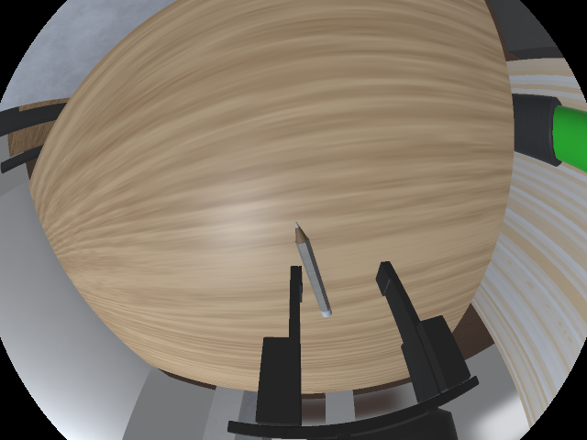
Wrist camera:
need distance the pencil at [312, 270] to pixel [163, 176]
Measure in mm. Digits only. 144
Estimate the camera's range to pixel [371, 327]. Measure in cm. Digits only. 20.5
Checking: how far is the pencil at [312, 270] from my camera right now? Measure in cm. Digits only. 15.3
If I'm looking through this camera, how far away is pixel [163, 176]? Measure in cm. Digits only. 13.4
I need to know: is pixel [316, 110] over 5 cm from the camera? Yes
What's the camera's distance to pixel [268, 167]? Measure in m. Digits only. 0.128
